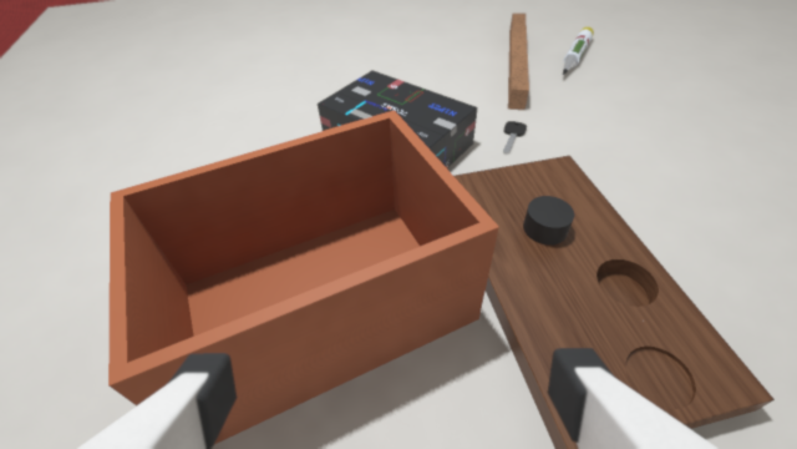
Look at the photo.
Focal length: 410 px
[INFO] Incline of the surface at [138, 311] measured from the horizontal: 90 deg
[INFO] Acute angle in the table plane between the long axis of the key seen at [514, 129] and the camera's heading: 25 deg
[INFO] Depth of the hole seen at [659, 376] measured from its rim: 0.3 centimetres
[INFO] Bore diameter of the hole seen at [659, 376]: 3.4 centimetres
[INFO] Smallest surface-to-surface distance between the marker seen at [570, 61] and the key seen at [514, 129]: 10.4 centimetres
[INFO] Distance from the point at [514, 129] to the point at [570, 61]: 14.1 centimetres
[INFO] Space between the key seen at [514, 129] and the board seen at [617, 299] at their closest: 3.3 centimetres
